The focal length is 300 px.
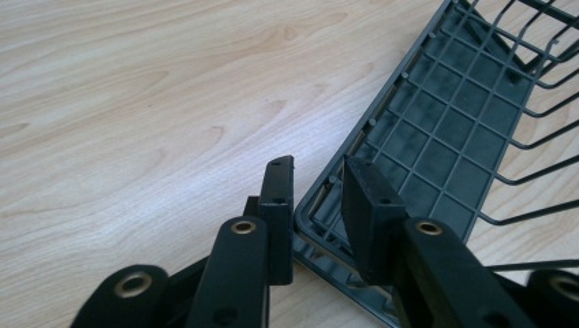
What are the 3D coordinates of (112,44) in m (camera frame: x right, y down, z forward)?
(-0.138, -0.094, 0.230)

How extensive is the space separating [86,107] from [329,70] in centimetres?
18.2

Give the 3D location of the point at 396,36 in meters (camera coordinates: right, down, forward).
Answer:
(0.094, -0.112, 0.259)

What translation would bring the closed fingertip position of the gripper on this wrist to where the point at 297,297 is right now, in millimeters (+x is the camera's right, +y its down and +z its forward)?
(-5, 71, 60)

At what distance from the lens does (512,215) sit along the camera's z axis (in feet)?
0.673

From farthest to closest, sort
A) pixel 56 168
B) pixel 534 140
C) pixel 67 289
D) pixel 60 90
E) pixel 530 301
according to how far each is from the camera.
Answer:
pixel 534 140, pixel 60 90, pixel 56 168, pixel 67 289, pixel 530 301

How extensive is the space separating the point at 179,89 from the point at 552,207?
0.278 metres

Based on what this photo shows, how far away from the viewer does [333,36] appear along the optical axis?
0.829ft

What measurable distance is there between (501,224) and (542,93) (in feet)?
0.441

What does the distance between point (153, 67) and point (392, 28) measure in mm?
204

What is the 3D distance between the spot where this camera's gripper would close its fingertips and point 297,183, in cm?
8.7

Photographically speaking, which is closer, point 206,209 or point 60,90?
point 206,209

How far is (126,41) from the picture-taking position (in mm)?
231

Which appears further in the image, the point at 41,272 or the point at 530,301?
the point at 41,272

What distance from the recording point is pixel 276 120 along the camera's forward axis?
0.711 ft

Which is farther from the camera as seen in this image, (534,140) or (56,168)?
(534,140)

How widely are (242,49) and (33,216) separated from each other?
18.1 centimetres

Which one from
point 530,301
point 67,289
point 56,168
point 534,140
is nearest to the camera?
point 530,301

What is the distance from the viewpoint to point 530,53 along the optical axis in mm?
254

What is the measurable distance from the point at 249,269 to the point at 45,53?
0.261 m

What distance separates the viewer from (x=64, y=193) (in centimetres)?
18.4

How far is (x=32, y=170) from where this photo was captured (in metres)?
0.188

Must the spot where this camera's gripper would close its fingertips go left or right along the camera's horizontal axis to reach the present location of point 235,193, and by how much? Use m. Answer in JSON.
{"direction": "left", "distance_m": 0.045}

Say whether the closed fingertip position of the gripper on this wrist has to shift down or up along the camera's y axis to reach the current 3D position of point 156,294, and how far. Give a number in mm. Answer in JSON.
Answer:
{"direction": "down", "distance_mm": 17}

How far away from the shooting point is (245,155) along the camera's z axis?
0.205 meters

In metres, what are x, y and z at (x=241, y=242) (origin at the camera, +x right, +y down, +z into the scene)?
(-0.011, 0.017, 0.065)

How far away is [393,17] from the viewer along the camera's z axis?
0.268 m
